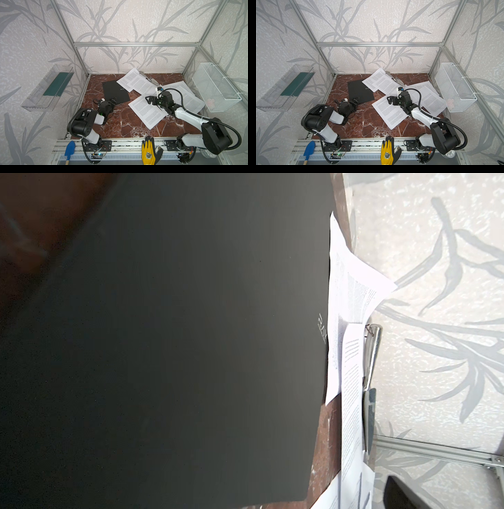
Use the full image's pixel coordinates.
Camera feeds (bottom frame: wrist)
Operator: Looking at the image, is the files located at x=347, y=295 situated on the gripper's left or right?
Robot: right
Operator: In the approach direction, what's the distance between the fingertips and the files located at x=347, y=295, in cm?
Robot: 31.6
